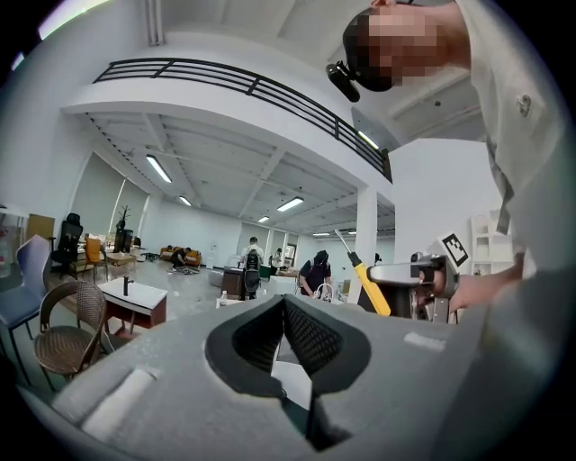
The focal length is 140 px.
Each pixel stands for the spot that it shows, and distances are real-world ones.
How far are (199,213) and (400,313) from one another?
19.789 ft

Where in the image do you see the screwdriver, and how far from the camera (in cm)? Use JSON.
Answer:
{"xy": [371, 284], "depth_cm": 17.0}

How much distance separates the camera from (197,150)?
81.68 inches

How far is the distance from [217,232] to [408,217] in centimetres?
588.5

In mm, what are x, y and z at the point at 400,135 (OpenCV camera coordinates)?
(3846, -3118, 3242)

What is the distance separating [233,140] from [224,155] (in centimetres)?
48.9

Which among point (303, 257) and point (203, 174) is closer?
point (203, 174)

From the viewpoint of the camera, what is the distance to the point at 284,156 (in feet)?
6.871

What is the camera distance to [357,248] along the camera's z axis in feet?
6.402

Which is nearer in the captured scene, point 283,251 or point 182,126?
point 182,126

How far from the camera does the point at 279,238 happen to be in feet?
18.132

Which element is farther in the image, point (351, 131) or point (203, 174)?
point (203, 174)

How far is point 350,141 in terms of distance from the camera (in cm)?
222.8

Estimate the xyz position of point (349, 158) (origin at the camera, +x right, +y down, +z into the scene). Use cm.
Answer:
(98.7, -108.2, 185.6)

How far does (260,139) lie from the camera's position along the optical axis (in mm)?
1463

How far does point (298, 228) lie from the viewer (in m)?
5.461

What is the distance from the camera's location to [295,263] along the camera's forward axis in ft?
17.576

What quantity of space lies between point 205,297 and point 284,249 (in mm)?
3256
